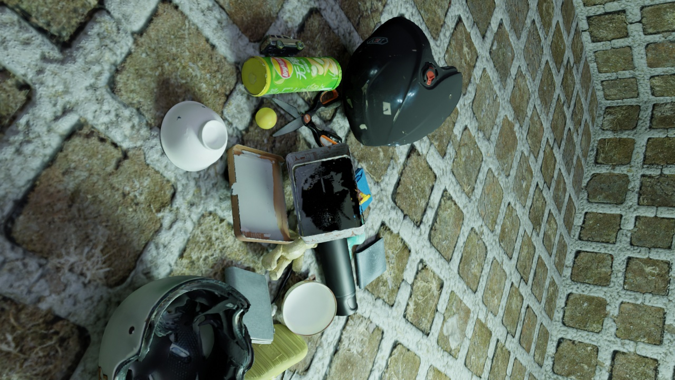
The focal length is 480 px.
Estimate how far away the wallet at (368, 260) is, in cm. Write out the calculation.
Edges: (382, 238), (359, 288)
True span across the line of sight ≈ 14.0 cm
Span in the image = √((382 − 359)² + (288 − 238)²) = 55 px
Distance from the camera = focal length × true span / span in the image = 480 × 14.0 / 55 = 122.2 cm
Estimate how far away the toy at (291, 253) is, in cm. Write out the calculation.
Edges: (264, 268), (317, 244)
True span across the line of sight ≈ 11.6 cm
Span in the image = √((317 − 264)² + (268 − 244)²) = 58 px
Distance from the camera = focal length × true span / span in the image = 480 × 11.6 / 58 = 96.0 cm
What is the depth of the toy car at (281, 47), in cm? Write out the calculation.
Edges: (259, 46), (304, 46)
True span across the line of sight ≈ 8.8 cm
Span in the image = 304 − 259 = 45 px
Distance from the camera = focal length × true span / span in the image = 480 × 8.8 / 45 = 93.9 cm
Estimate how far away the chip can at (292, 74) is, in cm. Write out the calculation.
Edges: (241, 76), (341, 76)
True span across the line of sight ≈ 19.6 cm
Span in the image = 341 − 241 = 100 px
Distance from the camera = focal length × true span / span in the image = 480 × 19.6 / 100 = 94.1 cm
